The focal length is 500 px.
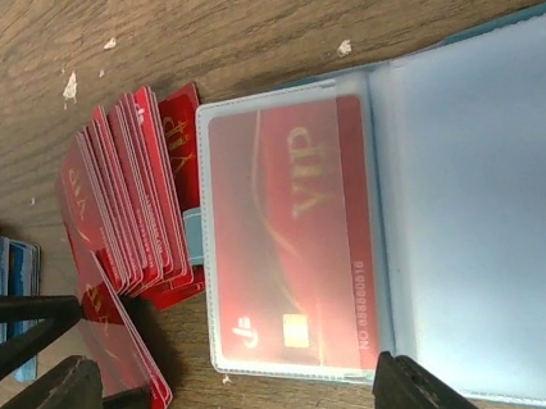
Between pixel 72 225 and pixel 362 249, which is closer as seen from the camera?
pixel 362 249

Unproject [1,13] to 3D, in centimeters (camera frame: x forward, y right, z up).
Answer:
(33.7, -19.2, 13.6)

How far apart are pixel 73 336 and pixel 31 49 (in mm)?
184

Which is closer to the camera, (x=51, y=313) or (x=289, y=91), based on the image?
(x=289, y=91)

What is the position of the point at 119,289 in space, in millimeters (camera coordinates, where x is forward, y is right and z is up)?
(234, -73, -40)

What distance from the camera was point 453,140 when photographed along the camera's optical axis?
0.140 m

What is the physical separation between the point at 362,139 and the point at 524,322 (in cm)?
6.6

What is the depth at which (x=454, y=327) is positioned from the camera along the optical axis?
0.461ft

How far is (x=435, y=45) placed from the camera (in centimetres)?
15.5

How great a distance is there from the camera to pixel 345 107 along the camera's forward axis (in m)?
0.157

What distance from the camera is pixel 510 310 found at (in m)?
0.132

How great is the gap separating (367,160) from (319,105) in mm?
23

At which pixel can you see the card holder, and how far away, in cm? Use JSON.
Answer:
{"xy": [500, 192], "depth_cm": 13.3}

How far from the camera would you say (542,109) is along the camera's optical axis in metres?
0.128

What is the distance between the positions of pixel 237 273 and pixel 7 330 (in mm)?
223

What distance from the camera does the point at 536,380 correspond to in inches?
5.09

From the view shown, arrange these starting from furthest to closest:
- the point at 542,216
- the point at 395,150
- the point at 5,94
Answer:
the point at 5,94
the point at 395,150
the point at 542,216

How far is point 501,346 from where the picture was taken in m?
0.134
